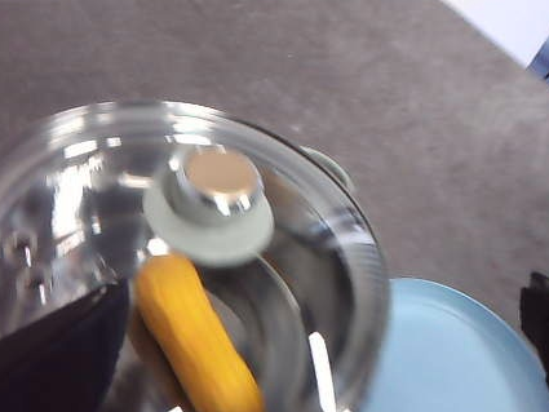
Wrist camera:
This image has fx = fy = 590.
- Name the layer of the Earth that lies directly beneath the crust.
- The mantle
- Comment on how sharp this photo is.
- The photo is blurry, with soft and smeared edges on much of what it shows.
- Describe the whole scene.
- A shiny clear lid with a round knob fills much of the left side, with an elongated yellow-orange object visible at its lower part. A light blue plate sits to the right on a grey-brown surface. Dark parts, probably of the gripper, show at the lower left and right edges.
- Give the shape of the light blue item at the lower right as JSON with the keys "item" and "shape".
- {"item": "light blue plate", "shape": "round"}
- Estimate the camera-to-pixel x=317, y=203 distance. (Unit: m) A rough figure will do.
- 0.42 m.
